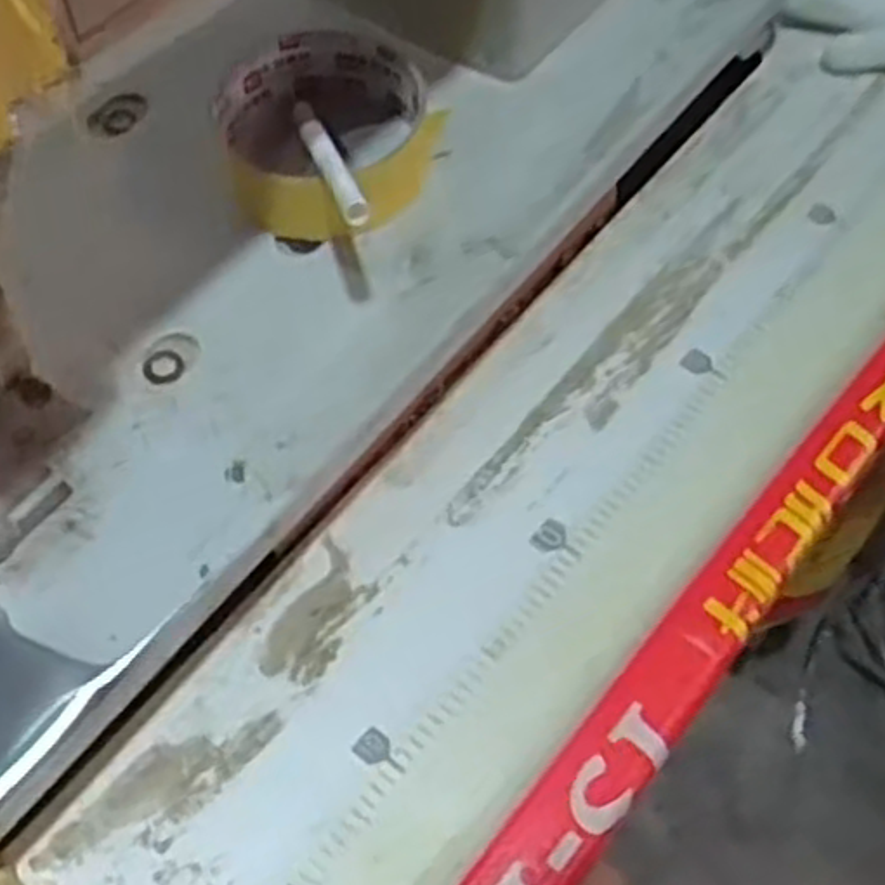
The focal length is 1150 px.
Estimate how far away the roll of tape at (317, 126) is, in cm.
43.7
